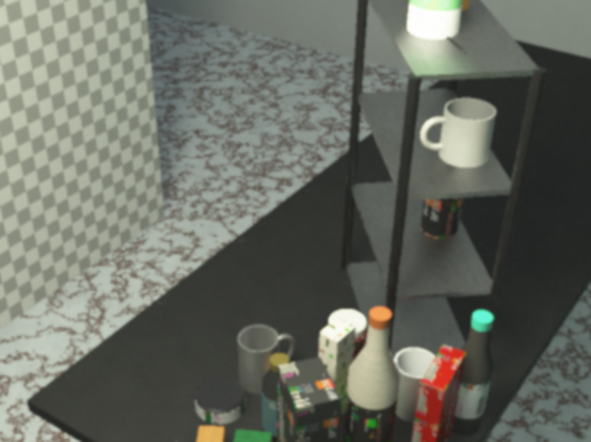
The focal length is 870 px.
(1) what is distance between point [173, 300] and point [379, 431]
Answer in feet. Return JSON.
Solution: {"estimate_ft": 1.9}
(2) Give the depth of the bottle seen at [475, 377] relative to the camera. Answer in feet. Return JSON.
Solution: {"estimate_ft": 4.4}
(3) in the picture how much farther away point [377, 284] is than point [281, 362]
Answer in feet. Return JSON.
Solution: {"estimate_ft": 1.4}
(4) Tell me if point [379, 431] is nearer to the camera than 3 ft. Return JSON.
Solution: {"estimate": false}
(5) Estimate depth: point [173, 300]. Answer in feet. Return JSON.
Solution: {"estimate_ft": 5.6}
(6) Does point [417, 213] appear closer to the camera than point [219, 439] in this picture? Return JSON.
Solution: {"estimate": false}
